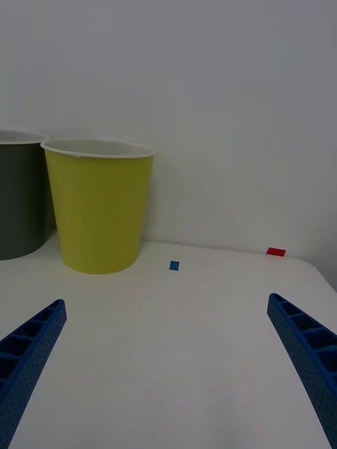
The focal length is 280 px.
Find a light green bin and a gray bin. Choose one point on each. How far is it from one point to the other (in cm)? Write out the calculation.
Light green bin: at (98, 206), depth: about 46.5 cm
Gray bin: at (18, 196), depth: about 51.3 cm
Offset in the image plane: about 16.4 cm
Depth offset = 51.3 - 46.5 = 4.8 cm
Distance = sqrt(offset in the image plane^2 + depth offset^2) = sqrt(16.4^2 + 4.8^2) = 17.1 cm
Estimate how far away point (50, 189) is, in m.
0.522
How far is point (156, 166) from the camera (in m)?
0.604
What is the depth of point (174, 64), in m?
0.519
